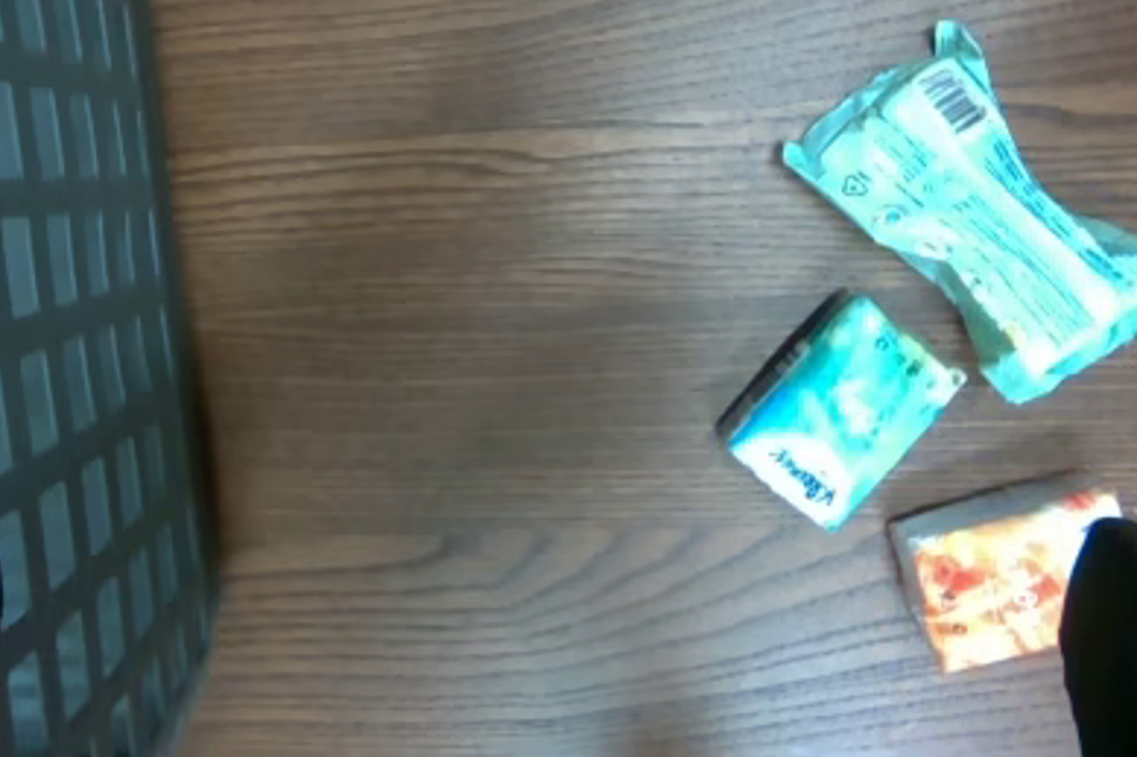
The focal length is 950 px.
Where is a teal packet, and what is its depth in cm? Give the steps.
Pixel: (1056, 282)
Opposite edges: (872, 85), (1116, 345)
Span in pixels = sqrt((1116 - 872)^2 + (345 - 85)^2) = 357 px
Physical span ≈ 12.1 cm
Distance from the camera = focal length * physical span / span in pixels = 950 * 12.1 / 357 = 32.2 cm
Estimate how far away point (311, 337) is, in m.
0.390
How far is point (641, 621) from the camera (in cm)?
38.3
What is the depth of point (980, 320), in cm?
33.4
